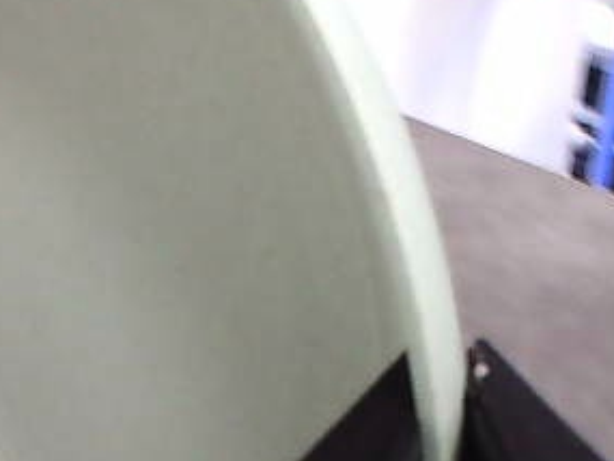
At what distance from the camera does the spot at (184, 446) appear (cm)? about 17.9 centimetres
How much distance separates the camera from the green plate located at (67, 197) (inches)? about 7.3 inches
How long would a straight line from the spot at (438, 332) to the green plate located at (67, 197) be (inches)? about 3.9 inches
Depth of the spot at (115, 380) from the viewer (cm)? about 18.8 centimetres
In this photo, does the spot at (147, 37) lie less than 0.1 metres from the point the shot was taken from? no
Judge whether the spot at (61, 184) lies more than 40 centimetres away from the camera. no
